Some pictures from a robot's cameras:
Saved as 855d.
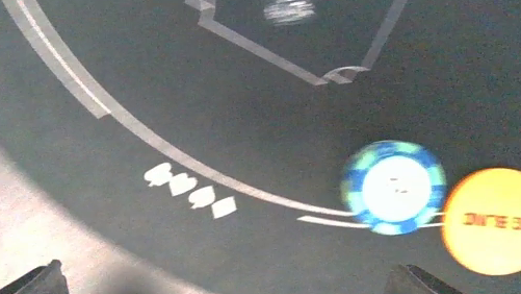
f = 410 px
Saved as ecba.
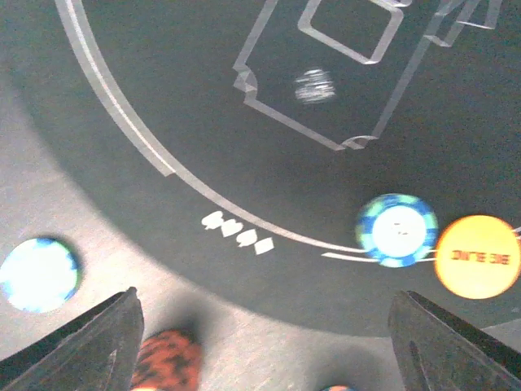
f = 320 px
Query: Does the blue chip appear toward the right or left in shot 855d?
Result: right
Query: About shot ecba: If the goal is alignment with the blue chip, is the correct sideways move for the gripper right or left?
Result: right
